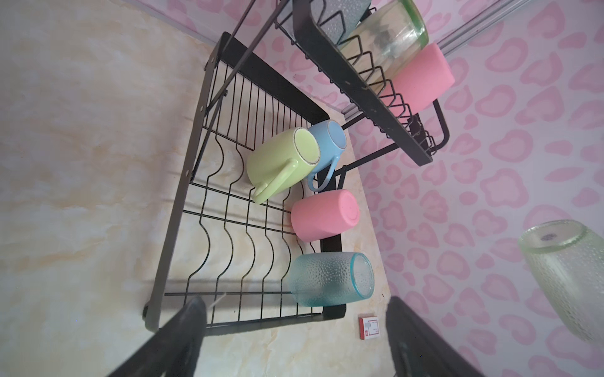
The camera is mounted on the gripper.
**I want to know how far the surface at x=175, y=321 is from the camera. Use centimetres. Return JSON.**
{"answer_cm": 7.7}

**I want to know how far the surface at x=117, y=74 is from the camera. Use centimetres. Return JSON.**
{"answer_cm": 28.5}

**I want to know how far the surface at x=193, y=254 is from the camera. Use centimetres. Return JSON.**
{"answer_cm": 26.8}

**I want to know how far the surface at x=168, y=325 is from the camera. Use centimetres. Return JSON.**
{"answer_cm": 7.5}

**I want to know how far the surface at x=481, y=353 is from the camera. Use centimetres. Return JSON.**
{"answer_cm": 52.0}

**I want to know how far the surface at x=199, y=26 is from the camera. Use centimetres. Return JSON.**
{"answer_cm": 41.3}

